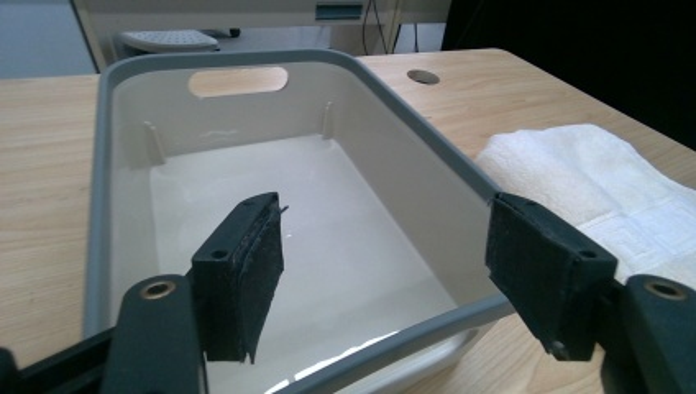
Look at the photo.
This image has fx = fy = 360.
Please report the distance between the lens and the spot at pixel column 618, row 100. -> 40.2 inches
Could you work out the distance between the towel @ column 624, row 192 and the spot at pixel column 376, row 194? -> 8.0 inches
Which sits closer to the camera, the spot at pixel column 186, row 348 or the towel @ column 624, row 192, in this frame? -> The spot at pixel column 186, row 348
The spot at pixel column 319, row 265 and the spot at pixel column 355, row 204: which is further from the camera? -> The spot at pixel column 355, row 204
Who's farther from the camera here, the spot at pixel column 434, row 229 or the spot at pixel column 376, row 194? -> The spot at pixel column 376, row 194
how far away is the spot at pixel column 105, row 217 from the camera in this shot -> 6.0 inches
